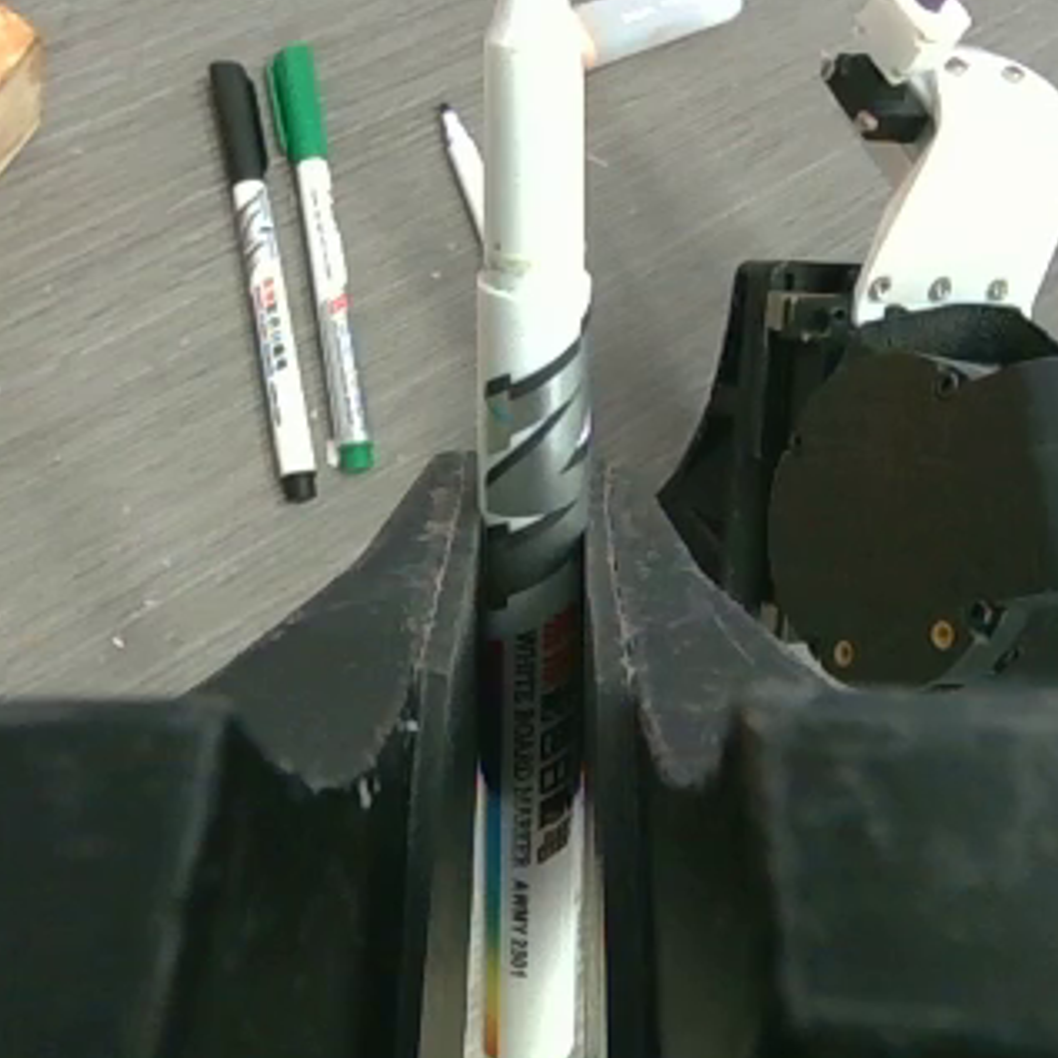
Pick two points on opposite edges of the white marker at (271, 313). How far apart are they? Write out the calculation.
Actual span ≈ 14.1 cm
Endpoints: (227, 60), (305, 500)
Span in pixels = √((305 - 227)² + (500 - 60)²) = 447 px
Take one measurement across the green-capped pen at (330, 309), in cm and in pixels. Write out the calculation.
Actual span ≈ 13.9 cm
Endpoints: (287, 49), (358, 473)
Span in pixels = √((358 - 287)² + (473 - 49)²) = 430 px
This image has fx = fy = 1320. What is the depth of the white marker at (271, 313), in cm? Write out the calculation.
Depth = focal length × actual span / span in pixels = 1320 × 14.1 / 447 = 41.6 cm
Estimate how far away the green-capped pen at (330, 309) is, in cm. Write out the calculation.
Depth = focal length × actual span / span in pixels = 1320 × 13.9 / 430 = 42.7 cm
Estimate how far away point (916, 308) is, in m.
0.305
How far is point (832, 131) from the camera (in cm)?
50.8
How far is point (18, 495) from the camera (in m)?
0.357
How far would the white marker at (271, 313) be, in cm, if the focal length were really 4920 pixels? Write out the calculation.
Depth = focal length × actual span / span in pixels = 4920 × 14.1 / 447 = 155.2 cm
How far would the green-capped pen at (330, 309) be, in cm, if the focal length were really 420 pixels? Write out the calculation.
Depth = focal length × actual span / span in pixels = 420 × 13.9 / 430 = 13.6 cm
